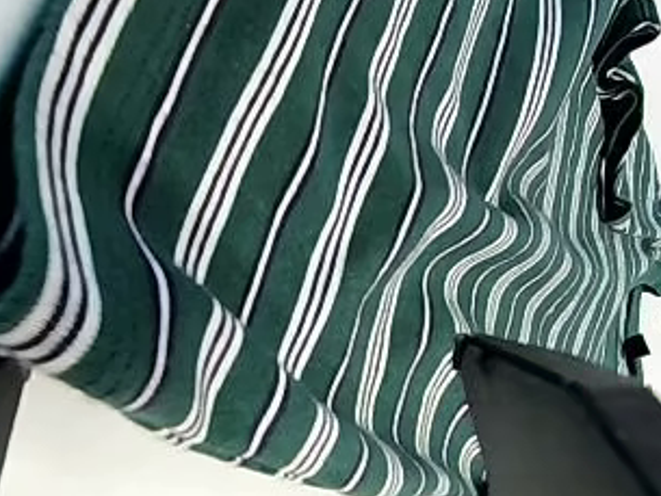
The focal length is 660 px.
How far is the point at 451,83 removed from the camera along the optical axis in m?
0.200

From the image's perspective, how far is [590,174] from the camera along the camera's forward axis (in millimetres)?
355

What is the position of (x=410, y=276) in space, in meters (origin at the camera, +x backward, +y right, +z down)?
(-0.184, 0.022, 0.008)

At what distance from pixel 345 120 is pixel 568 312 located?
21.5 centimetres

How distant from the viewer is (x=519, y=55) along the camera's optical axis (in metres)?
0.243

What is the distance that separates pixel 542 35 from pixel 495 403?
201 millimetres

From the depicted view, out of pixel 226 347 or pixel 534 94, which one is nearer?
pixel 226 347

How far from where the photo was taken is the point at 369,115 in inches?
6.26

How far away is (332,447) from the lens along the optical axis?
0.145 m

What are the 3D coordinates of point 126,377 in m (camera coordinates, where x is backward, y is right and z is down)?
(-0.093, -0.030, 0.019)

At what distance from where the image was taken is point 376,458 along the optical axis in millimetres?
170

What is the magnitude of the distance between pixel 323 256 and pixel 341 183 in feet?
0.057

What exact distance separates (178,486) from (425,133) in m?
0.113

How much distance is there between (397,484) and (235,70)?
12.3cm

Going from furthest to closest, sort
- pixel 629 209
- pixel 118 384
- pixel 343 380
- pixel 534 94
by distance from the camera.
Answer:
pixel 629 209
pixel 534 94
pixel 343 380
pixel 118 384

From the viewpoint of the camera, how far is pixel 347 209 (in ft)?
0.500

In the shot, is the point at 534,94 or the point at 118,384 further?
the point at 534,94

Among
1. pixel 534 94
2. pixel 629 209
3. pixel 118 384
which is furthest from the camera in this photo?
pixel 629 209

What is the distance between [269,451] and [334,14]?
9.3cm

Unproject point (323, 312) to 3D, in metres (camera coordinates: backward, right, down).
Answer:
(-0.147, -0.002, 0.015)

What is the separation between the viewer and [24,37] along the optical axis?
0.310 ft

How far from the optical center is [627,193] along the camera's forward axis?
422mm

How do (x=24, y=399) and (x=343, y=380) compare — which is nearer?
(x=24, y=399)
